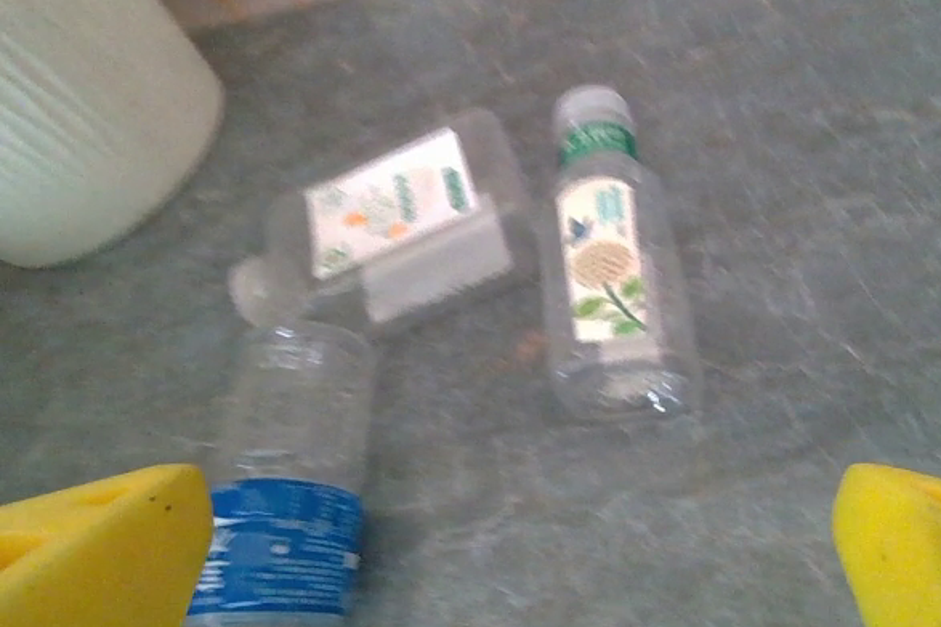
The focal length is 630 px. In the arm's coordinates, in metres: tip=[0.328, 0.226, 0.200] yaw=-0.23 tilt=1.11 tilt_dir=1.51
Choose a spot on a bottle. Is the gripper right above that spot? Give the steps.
Bottle: at (617, 311)
Where the gripper would land: (676, 620)
Gap right in the picture ≈ 0.000 m
Gap up in the picture ≈ 0.098 m
Picture right, in the arm's axes = (cos(yaw), sin(yaw)) = (cos(-0.23), sin(-0.23)) = (0.974, -0.228)
Picture up, in the arm's axes = (-sin(yaw), cos(yaw)) = (0.228, 0.974)
Move = gap right × picture right + gap up × picture up = 0.000 × (0.974, -0.228) + 0.098 × (0.228, 0.974) = (0.022, 0.095) m
Target = tip + move = (0.328, 0.226) + (0.022, 0.095) = (0.350, 0.321) m
Distance to move = √(0.022² + 0.095²) = 0.098 m
Lined up (within 0.02 m)? 0.098 ≥ 0.02, so no
